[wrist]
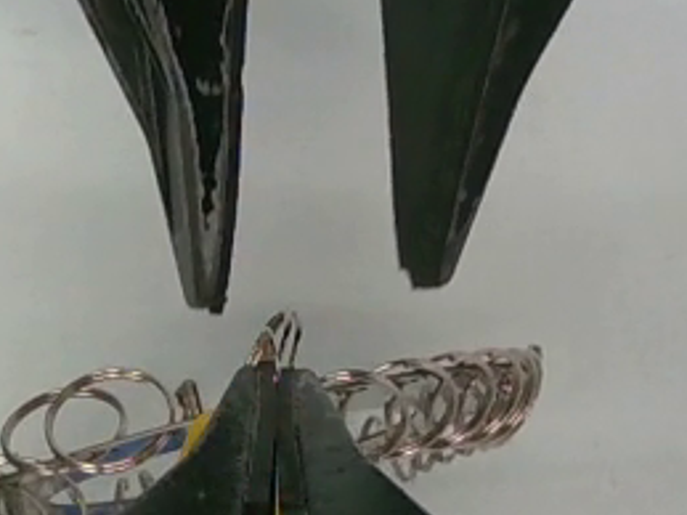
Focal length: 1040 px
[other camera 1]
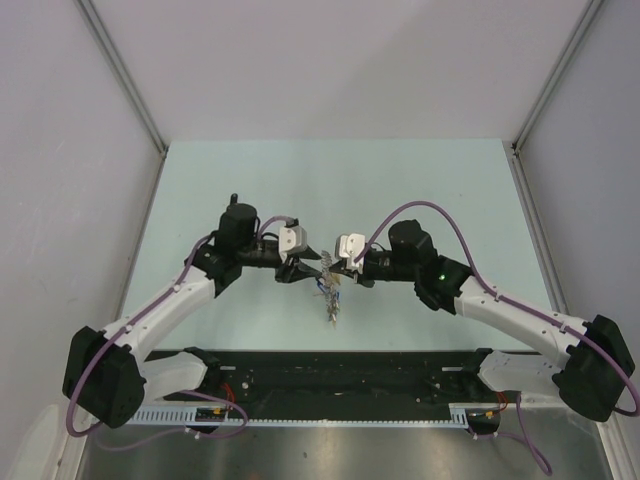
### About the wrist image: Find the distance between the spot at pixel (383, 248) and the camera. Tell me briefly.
393mm from the camera.

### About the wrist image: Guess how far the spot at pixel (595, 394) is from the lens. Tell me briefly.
About 401mm from the camera.

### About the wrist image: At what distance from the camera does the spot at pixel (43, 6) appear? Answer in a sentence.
Its depth is about 383mm.

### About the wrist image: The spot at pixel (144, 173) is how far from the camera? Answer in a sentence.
It's roughly 372mm from the lens.

